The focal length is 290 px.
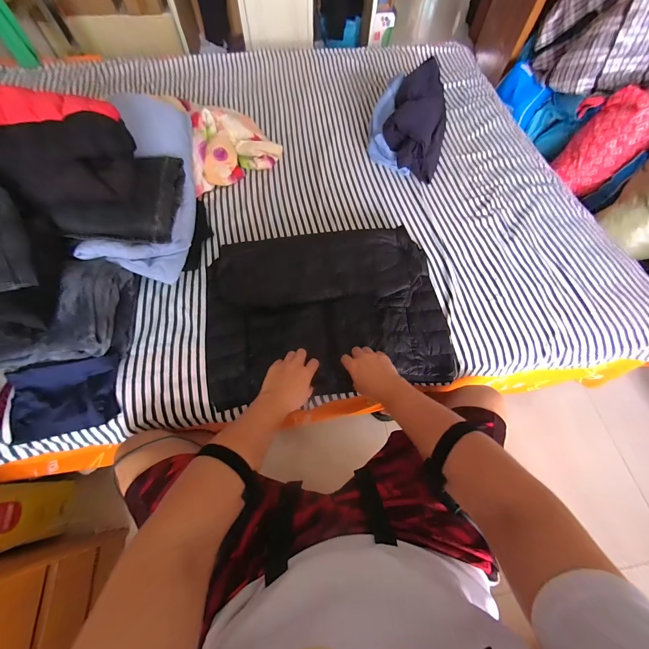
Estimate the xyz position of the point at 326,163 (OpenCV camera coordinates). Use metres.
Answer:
(0.008, -0.543, 0.968)

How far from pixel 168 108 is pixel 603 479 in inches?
72.82

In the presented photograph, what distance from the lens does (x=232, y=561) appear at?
39.9 cm

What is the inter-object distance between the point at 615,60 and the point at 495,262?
1.390m

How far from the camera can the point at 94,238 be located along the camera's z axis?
64.8 centimetres

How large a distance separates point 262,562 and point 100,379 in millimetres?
492

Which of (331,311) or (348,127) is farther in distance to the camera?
(348,127)

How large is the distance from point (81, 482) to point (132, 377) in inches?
21.23

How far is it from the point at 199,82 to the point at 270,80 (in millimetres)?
295

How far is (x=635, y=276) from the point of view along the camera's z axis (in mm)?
751

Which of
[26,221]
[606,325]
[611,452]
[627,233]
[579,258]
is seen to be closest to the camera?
[26,221]

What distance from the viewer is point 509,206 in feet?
2.881

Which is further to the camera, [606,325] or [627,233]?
[627,233]

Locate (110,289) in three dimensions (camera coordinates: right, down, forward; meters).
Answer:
(-0.466, -0.076, 0.627)

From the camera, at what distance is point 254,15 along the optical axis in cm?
152.4

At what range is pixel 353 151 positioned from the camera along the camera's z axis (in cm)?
99.3

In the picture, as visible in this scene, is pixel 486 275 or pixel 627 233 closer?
pixel 486 275

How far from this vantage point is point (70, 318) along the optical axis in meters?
0.558

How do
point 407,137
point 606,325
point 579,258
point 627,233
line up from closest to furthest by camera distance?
point 606,325 → point 579,258 → point 407,137 → point 627,233

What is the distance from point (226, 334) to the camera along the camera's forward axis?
674 mm

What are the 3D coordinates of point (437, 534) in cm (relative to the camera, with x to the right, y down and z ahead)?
(16.2, 30.3, 41.4)

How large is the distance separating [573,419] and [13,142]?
5.876 ft

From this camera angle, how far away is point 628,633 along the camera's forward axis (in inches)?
7.91
